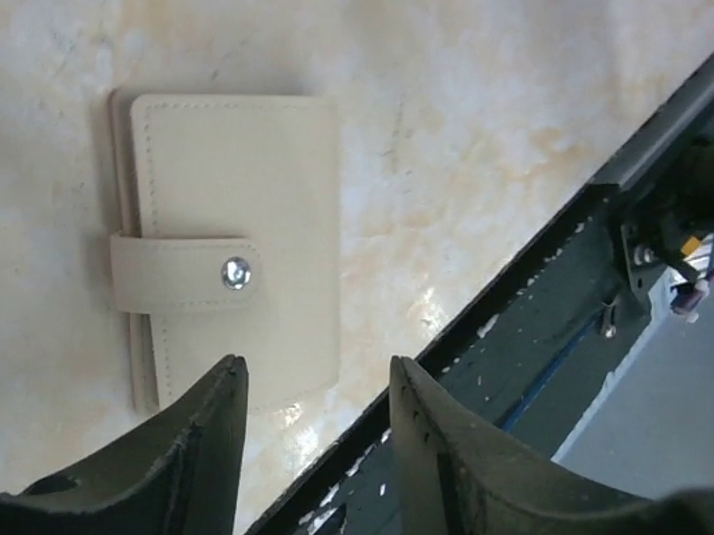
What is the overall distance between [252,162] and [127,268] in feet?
0.162

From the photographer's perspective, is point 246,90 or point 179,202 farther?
point 246,90

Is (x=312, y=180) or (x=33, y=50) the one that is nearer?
(x=33, y=50)

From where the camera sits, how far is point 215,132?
173 millimetres

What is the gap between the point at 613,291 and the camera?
38.9 cm

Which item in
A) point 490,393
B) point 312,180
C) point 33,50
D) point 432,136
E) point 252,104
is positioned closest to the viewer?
point 33,50

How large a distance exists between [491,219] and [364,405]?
113 mm

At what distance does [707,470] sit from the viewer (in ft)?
1.891

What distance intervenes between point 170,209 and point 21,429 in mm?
77

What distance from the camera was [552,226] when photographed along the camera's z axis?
0.347 metres

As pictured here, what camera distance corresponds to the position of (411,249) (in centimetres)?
26.5

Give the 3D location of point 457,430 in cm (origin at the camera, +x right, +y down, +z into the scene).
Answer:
(1.6, 2.6, 9.5)

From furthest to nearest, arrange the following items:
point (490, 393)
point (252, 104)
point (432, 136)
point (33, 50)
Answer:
1. point (490, 393)
2. point (432, 136)
3. point (252, 104)
4. point (33, 50)

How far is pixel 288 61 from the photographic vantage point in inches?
8.22

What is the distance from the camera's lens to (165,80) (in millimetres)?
180

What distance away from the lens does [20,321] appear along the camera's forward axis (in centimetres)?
16.1

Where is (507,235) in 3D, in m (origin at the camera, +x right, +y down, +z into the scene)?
(0.076, -0.016, 0.312)

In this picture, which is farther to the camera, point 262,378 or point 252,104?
point 262,378

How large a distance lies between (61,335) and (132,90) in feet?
0.245

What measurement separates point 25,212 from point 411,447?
121 mm

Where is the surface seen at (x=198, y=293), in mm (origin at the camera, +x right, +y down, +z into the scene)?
(-47, 8, 174)

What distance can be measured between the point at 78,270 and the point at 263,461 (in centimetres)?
10.4

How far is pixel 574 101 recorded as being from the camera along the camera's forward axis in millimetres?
335
